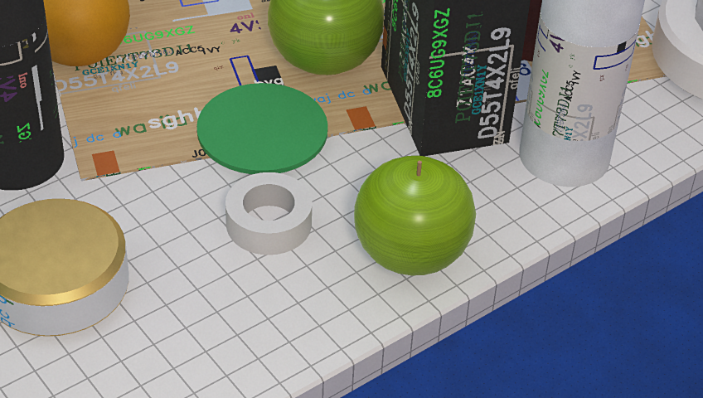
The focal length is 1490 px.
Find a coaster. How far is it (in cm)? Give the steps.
Location: (262, 128)
Edges: (197, 132), (327, 124)
Size in the image = sqrt((327 - 197)**2 + (132 - 124)**2) = 130 px
Actual size ~ 8.6 cm
Depth = focal length * actual size / size in the image = 1490 * 8.6 / 130 = 98.6 cm
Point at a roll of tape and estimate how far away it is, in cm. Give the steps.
Location: (269, 231)
Edges: (225, 213), (311, 213)
Size in the image = 311 - 225 = 86 px
Actual size ~ 5.2 cm
Depth = focal length * actual size / size in the image = 1490 * 5.2 / 86 = 90.1 cm
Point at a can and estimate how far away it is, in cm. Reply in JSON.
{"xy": [60, 267], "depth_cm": 85.1}
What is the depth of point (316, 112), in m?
0.998
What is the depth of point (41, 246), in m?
0.862
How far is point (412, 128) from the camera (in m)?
0.984
